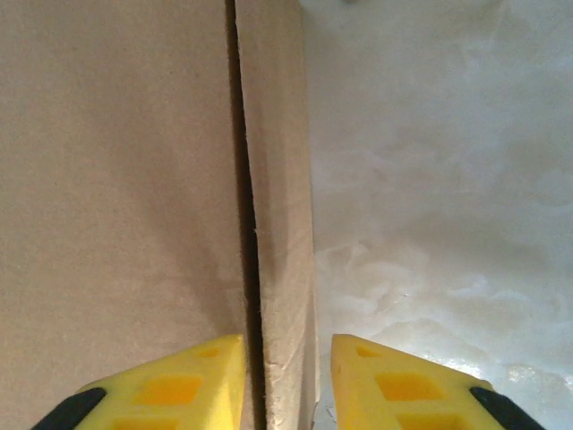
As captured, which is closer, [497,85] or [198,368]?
[198,368]

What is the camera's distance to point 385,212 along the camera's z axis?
12.5cm

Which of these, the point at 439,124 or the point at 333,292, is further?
the point at 333,292

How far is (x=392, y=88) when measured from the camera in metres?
0.118

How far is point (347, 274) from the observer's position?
13.3cm

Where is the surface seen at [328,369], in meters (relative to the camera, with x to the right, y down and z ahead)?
(0.017, 0.061, 0.143)

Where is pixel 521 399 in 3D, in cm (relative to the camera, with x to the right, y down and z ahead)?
(8.1, 6.2, 12.0)

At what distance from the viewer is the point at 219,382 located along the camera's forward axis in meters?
0.066

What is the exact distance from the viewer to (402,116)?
11.9 cm

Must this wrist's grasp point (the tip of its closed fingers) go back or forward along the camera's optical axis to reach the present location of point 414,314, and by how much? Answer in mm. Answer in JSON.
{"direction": "forward", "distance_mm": 34}

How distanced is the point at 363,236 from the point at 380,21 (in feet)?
0.241

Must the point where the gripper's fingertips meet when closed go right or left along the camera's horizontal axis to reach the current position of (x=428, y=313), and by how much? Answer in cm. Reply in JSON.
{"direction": "right", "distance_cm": 5.0}

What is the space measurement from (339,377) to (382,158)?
0.074 meters

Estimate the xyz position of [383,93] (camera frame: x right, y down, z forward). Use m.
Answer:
(0.033, -0.043, 0.119)

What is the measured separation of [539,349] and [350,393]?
85 mm

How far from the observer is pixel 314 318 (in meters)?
0.139

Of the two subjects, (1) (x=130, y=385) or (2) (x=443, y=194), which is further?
(2) (x=443, y=194)

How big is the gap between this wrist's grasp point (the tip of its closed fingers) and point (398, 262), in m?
0.055

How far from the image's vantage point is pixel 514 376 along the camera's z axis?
119 millimetres

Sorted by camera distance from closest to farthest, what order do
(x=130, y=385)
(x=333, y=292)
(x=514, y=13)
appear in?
(x=130, y=385) → (x=514, y=13) → (x=333, y=292)

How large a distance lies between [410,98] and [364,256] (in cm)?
5.7

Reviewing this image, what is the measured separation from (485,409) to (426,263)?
70 millimetres

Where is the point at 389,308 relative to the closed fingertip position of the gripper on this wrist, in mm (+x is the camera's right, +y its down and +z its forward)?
(37, -2, 37)

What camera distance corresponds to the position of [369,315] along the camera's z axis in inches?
5.24

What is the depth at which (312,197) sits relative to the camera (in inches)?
5.25

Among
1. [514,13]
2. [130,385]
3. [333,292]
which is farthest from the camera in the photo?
[333,292]

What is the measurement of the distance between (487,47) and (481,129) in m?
0.025
